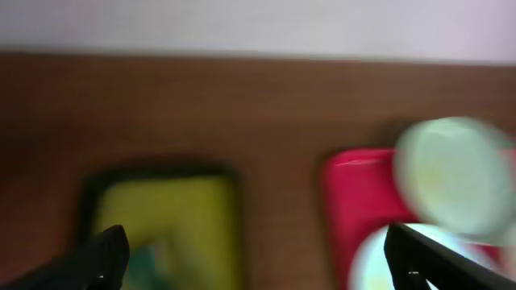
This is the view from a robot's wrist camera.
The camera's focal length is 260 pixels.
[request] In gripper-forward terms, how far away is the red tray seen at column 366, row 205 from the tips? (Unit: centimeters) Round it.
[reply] 24 cm
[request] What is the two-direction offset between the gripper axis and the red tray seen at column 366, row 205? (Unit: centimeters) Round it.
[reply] right by 16 cm, then down by 18 cm
